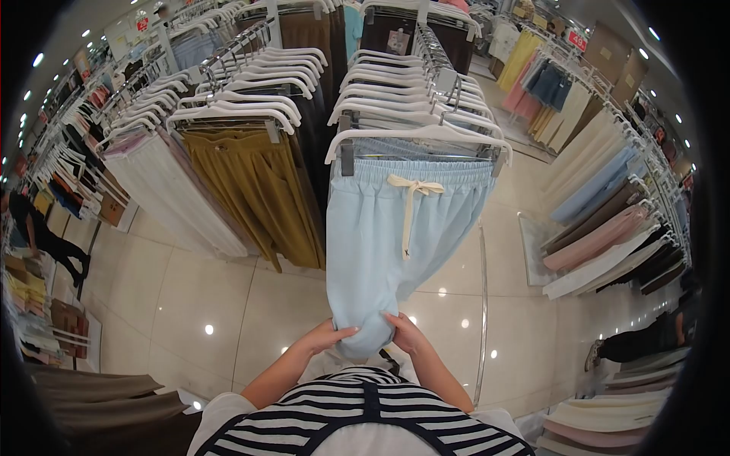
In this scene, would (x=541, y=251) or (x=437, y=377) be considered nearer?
(x=437, y=377)

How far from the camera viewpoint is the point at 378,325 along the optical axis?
18.09 inches

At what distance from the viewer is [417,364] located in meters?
0.426

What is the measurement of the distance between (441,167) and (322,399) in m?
0.406

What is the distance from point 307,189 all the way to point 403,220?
0.316 m

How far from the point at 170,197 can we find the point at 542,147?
329.8 cm

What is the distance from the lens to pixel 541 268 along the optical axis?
4.535ft

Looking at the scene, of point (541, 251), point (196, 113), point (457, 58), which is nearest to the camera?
point (196, 113)

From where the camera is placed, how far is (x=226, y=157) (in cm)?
49.0

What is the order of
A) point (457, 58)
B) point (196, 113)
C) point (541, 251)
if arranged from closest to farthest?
point (196, 113)
point (457, 58)
point (541, 251)

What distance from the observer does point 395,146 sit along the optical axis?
17.52 inches

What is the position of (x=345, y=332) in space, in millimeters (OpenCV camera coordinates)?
(-11, 214, 452)

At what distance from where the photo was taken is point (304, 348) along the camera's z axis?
423mm

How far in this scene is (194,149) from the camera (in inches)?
18.93

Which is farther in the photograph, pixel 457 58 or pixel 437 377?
pixel 457 58

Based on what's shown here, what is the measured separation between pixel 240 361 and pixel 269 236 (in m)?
0.931

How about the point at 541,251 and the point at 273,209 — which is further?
the point at 541,251

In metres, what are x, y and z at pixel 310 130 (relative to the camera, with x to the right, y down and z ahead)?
(-0.110, -0.266, 0.579)

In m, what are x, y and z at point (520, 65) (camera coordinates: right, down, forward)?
(1.660, -1.607, 1.393)

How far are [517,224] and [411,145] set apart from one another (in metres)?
1.676

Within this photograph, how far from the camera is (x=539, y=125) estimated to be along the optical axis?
163.2cm

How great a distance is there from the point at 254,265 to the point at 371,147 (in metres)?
1.254

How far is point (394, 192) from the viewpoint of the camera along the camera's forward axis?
1.322ft
